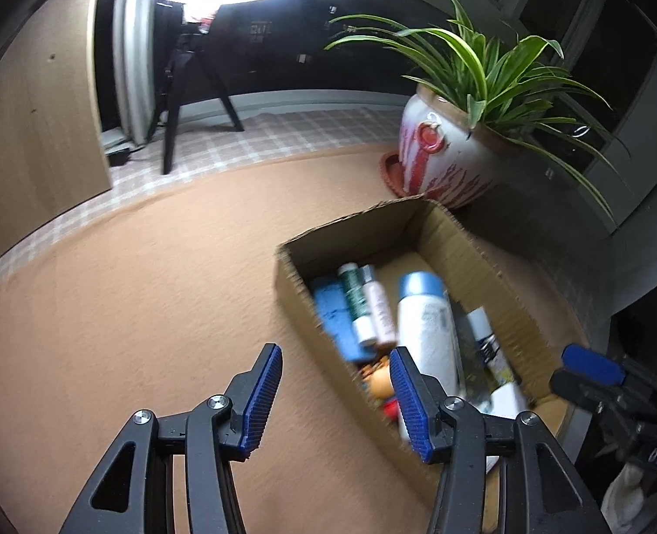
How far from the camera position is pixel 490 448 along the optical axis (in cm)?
5.7

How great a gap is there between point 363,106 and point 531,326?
1.802ft

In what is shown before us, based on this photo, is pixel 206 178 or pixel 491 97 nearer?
pixel 491 97

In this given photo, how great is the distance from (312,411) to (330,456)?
0.039 meters

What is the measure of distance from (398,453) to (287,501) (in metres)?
0.089

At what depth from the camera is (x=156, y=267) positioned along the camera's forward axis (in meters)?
0.215

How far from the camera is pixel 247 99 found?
411 mm

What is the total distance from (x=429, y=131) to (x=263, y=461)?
341 millimetres

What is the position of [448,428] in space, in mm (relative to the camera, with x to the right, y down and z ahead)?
(37, 49, 66)

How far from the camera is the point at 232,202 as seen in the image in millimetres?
279

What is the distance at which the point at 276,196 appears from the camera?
0.297 metres

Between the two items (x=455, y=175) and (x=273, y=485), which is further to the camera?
(x=455, y=175)

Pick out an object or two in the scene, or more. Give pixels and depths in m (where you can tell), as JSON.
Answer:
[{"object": "potted spider plant", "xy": [449, 155], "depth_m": 0.253}, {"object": "green tube", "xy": [355, 302], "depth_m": 0.214}, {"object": "blue cap", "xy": [422, 285], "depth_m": 0.224}, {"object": "wooden panel", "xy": [33, 113]}, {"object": "open cardboard box", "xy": [483, 261], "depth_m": 0.229}]

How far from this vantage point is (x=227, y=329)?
0.202 meters

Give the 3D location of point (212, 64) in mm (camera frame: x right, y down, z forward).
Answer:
(-155, -270, 258)

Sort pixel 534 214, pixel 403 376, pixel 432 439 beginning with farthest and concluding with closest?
pixel 534 214, pixel 403 376, pixel 432 439

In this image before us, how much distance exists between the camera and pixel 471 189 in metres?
0.282

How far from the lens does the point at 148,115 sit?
300 mm
